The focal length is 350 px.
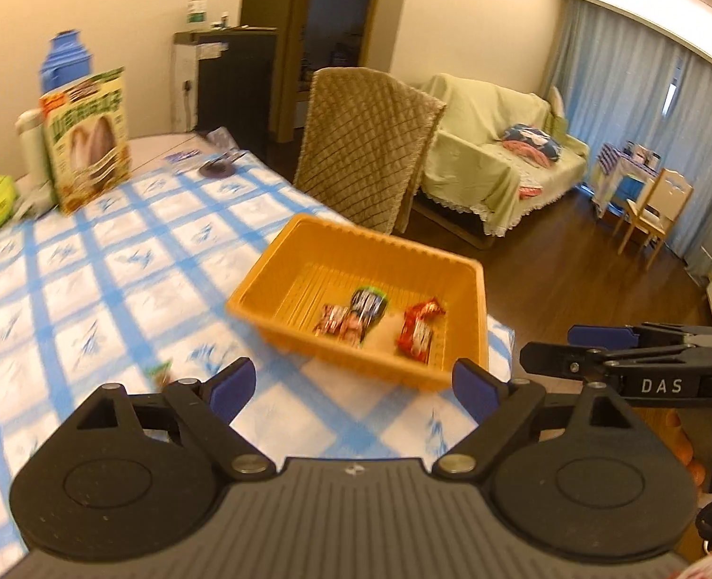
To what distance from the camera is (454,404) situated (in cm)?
37.2

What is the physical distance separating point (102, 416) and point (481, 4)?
9.951 ft

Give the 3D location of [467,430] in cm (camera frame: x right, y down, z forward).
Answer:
(12.1, 15.4, 34.8)

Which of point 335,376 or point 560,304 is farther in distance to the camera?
point 560,304

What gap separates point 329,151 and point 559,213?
2711 millimetres

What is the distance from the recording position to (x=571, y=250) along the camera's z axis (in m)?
2.37

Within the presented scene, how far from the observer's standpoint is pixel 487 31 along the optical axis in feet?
6.95

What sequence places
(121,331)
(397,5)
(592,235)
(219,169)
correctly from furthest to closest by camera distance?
(592,235) → (397,5) → (219,169) → (121,331)

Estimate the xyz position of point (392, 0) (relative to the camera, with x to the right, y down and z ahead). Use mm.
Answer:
(219, -1705, 1566)

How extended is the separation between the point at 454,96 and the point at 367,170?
1.32 metres

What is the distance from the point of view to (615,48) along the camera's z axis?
2.52m

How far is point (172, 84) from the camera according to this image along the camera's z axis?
1060mm

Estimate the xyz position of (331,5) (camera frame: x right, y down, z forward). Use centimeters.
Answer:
(-23.0, -271.5, 257.8)

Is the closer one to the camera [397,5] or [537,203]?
[397,5]

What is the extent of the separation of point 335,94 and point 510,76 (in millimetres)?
2806

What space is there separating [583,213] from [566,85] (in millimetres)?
1746

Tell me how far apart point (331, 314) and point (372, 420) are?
137mm

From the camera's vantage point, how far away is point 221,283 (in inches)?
17.73

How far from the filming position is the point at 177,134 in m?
0.84

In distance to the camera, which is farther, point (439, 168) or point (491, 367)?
point (439, 168)

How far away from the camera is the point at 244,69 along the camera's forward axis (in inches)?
38.18

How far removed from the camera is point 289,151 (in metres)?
2.79

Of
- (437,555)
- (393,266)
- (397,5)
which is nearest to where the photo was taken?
(437,555)
